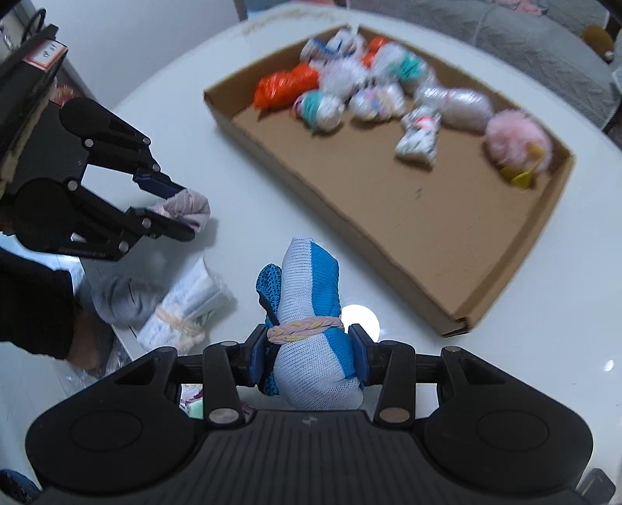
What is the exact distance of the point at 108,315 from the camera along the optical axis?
0.653ft

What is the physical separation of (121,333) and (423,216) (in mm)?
284

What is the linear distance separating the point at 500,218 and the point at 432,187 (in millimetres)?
64

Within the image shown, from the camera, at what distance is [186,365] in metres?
0.08

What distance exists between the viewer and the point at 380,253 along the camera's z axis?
17.2cm

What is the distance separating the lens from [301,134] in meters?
0.25

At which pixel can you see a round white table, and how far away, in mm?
(233, 128), 234 mm

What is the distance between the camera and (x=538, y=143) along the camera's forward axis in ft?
0.56

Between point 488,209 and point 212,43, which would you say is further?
point 212,43

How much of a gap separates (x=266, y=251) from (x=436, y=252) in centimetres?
12.9

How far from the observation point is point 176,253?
0.23 m

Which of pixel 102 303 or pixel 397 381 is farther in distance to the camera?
pixel 102 303

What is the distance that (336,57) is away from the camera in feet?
0.80

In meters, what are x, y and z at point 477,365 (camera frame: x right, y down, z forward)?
(0.052, 0.030, 0.074)

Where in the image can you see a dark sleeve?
(35,307)

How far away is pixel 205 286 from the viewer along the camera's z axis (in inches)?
7.22

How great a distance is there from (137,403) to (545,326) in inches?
10.06

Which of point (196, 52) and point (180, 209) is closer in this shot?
point (180, 209)

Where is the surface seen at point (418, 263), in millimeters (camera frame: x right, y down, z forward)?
(78, -5, 195)

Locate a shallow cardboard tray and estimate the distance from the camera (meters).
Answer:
(389,218), 0.209 meters
